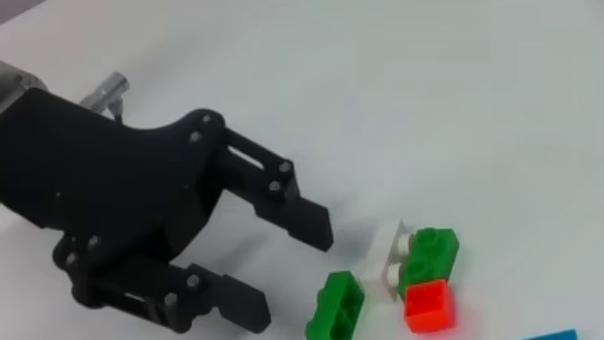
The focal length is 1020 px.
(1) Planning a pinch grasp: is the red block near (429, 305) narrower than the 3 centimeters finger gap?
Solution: Yes
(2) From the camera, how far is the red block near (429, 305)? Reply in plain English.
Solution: The range from the camera to the red block near (429, 305) is 37.8 centimeters.
